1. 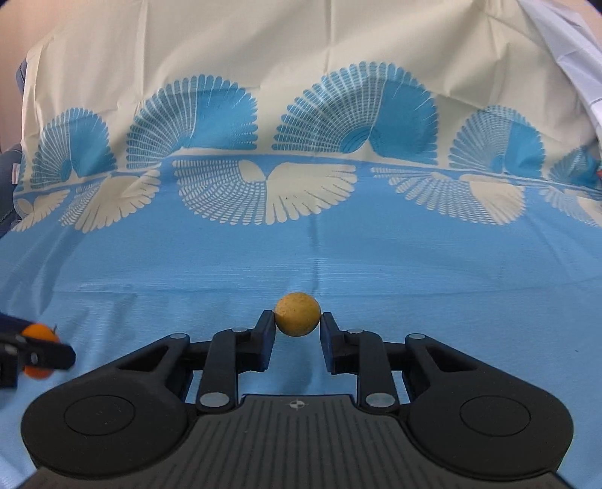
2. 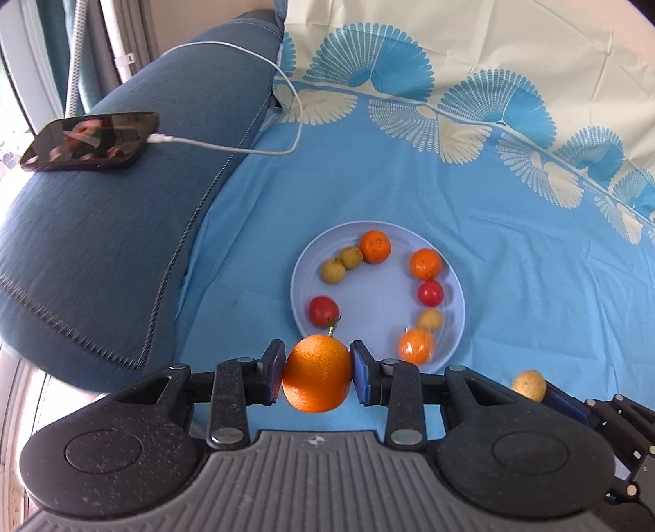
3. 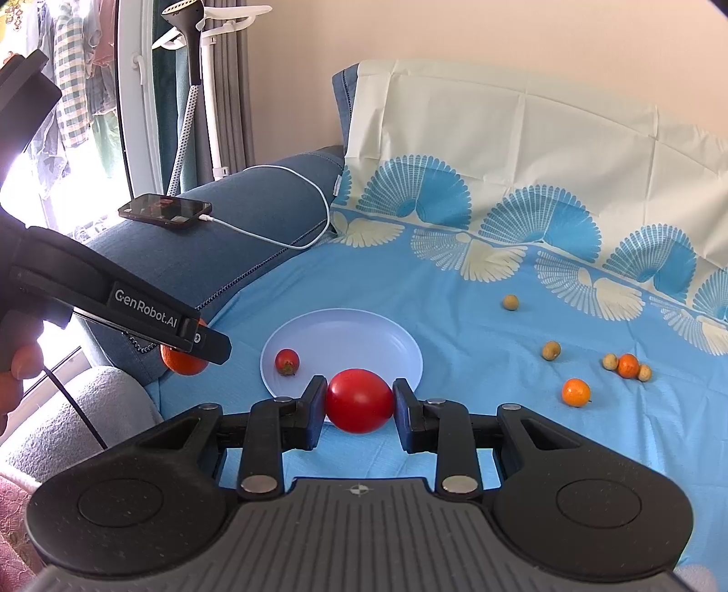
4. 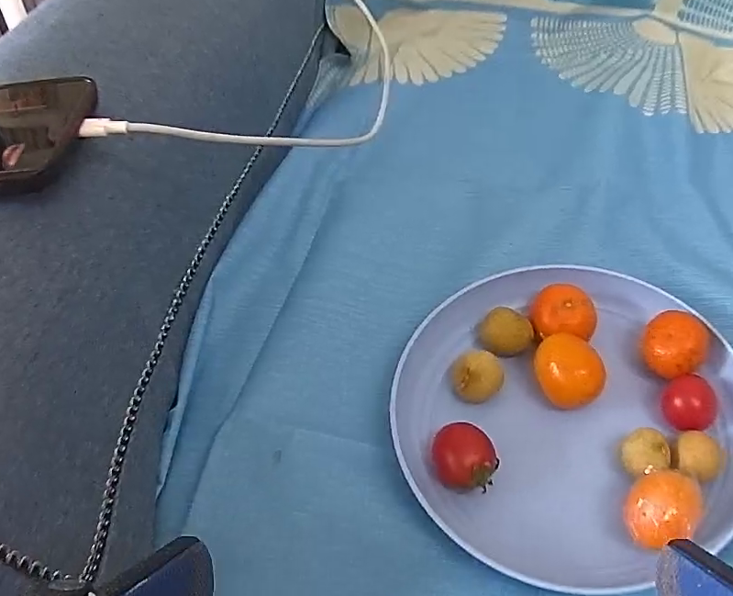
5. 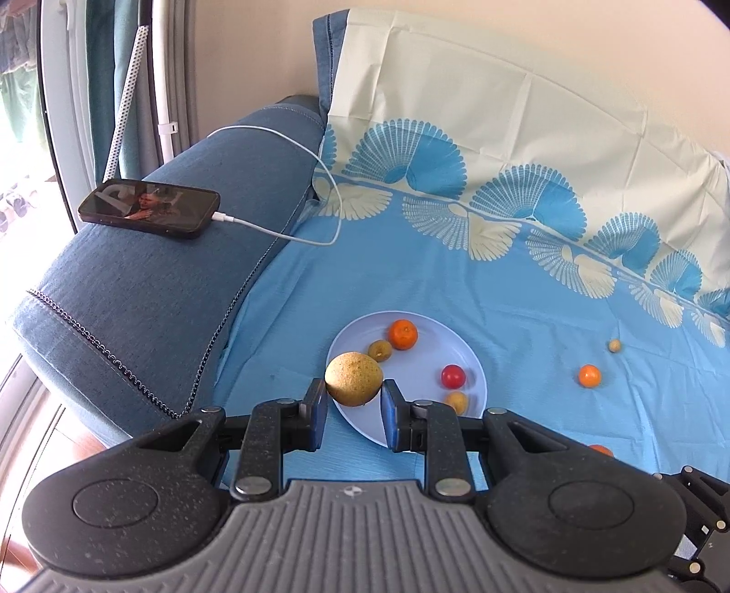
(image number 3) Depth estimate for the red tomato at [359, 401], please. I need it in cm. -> 12.4 cm or so.
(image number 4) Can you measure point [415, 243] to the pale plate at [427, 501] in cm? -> Close to 19.3 cm.
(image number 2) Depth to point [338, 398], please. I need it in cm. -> 12.8 cm from the camera.
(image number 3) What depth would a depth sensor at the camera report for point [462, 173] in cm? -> Roughly 67.2 cm from the viewpoint.
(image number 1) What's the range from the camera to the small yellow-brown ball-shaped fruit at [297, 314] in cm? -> I'd say 12.7 cm.
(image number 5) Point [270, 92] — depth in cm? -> Point [270, 92] sits about 78.6 cm away.
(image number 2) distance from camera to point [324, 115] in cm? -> Maybe 52.0 cm.
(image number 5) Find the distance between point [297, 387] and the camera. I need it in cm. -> 36.9 cm.
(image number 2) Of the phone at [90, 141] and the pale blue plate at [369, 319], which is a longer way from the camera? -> The pale blue plate.
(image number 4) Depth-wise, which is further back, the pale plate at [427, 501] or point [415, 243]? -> The farther one is point [415, 243].
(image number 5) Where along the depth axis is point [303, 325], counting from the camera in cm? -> It's roughly 43.8 cm from the lens.
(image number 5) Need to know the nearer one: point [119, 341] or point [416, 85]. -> Point [119, 341] is closer to the camera.
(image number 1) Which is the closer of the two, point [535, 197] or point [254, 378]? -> Point [254, 378] is closer to the camera.
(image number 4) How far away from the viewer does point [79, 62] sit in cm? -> It's about 34.8 cm away.
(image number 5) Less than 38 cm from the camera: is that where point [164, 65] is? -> no
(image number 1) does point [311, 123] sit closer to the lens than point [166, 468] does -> no
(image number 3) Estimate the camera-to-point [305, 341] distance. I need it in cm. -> Around 45.0 cm.
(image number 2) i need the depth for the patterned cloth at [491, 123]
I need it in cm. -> Estimated at 49.6 cm.
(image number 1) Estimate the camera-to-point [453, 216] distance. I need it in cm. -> Around 30.9 cm.
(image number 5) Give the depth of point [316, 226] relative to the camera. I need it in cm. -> Maybe 59.6 cm.
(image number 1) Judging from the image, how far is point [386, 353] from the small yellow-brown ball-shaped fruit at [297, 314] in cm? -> About 5.4 cm, straight-line.
